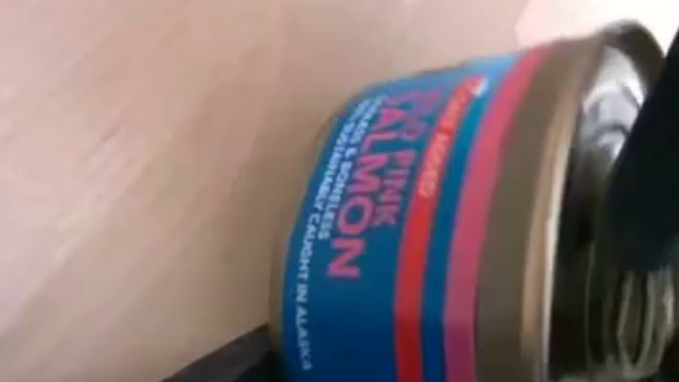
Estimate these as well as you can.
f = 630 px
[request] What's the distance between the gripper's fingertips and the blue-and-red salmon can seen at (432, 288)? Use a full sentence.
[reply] The blue-and-red salmon can seen at (432, 288) lies roughly 3.5 centimeters from the fingertips.
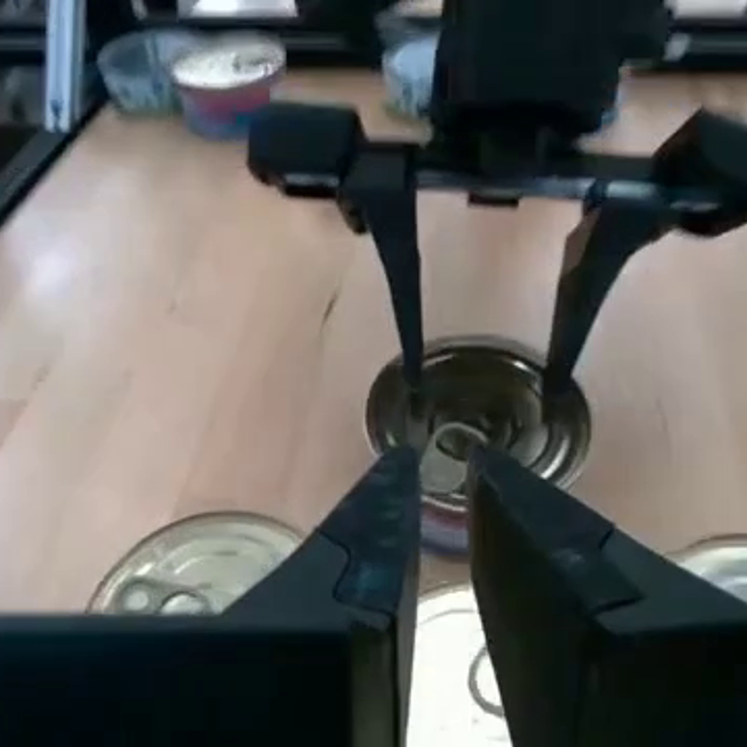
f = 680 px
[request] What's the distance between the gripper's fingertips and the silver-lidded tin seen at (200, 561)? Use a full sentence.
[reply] The silver-lidded tin seen at (200, 561) lies roughly 19.0 centimeters from the fingertips.
